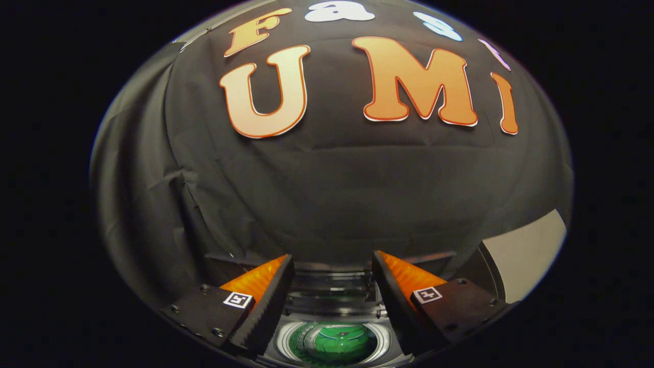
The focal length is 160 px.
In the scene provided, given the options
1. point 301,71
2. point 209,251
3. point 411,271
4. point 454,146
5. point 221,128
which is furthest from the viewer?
point 209,251

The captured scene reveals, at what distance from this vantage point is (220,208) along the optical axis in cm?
59.5

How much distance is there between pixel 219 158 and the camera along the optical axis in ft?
1.727

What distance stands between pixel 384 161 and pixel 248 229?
2.219 feet

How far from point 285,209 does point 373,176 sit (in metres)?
0.340

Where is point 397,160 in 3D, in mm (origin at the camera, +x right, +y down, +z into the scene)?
(188, -87, 437)

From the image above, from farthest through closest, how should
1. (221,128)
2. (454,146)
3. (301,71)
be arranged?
(221,128) > (454,146) > (301,71)

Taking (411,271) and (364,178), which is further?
(364,178)

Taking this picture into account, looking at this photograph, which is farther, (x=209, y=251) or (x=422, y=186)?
(x=209, y=251)

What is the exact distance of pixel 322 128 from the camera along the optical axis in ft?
1.382

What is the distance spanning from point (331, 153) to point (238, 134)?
0.332 metres

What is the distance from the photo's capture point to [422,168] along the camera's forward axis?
436 mm

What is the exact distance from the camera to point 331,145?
0.443m

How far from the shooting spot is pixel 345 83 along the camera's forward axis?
13.61 inches

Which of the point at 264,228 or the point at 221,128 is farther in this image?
the point at 264,228

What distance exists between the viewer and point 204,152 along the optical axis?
1.599 ft

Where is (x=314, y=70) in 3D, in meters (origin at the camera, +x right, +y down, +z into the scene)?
(-0.047, -0.361, 0.334)

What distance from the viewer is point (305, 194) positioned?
541 millimetres

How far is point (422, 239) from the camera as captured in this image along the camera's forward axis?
0.566 meters

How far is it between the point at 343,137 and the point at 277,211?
396 mm

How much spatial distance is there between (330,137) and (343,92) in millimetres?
149

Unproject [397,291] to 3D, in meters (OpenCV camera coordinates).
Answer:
(0.040, 0.074, 0.075)

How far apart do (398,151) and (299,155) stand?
0.939 ft
